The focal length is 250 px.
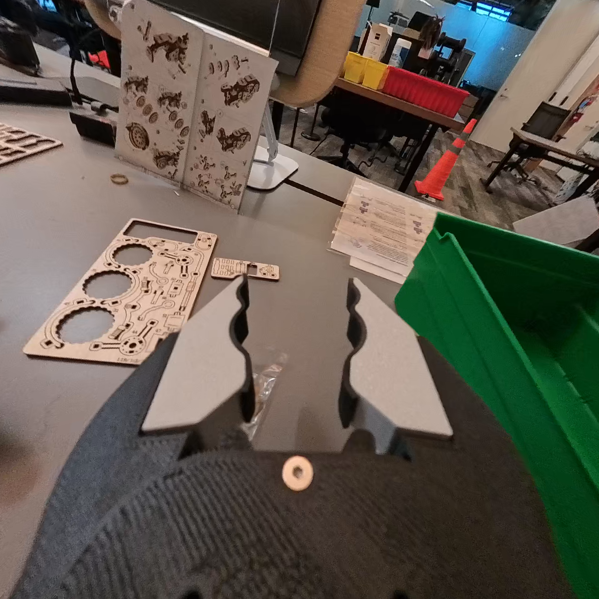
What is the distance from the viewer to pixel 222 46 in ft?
0.884

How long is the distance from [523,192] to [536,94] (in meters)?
2.475

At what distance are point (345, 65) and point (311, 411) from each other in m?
1.706

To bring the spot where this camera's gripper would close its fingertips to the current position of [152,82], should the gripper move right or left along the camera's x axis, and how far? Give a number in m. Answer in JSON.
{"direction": "left", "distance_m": 0.167}

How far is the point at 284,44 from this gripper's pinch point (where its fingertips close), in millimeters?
285

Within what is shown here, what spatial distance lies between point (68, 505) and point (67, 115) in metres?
0.585

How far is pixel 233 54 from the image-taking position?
0.883 ft

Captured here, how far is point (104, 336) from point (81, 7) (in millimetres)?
2509

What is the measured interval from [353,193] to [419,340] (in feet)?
1.418

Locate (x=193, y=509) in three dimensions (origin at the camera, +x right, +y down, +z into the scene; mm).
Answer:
(-19, 38, 45)

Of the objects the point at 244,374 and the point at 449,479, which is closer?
the point at 449,479

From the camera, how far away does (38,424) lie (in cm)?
14.1

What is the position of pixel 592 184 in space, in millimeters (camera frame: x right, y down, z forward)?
(3623, -1426, 3110)

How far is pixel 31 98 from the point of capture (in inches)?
15.54

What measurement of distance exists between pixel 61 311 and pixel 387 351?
0.748 ft

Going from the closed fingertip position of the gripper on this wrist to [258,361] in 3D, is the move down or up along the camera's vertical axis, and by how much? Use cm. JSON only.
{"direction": "down", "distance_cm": 6.4}

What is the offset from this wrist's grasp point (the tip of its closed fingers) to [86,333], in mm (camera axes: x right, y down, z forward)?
(-154, 39, 29)

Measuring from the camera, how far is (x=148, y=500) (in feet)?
0.151

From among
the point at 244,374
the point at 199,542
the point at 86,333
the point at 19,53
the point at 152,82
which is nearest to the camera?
the point at 199,542

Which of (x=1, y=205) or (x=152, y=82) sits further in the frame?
(x=152, y=82)

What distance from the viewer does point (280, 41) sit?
0.883 feet

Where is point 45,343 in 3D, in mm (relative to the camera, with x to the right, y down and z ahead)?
(-169, 30, 168)

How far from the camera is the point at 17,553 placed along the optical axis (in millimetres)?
111

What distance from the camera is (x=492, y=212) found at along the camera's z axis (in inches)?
111.96

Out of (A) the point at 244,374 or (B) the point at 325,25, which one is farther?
(B) the point at 325,25

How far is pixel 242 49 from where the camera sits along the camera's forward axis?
26.6 cm

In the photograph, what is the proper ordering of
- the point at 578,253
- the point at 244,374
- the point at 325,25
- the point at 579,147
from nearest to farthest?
1. the point at 244,374
2. the point at 578,253
3. the point at 325,25
4. the point at 579,147
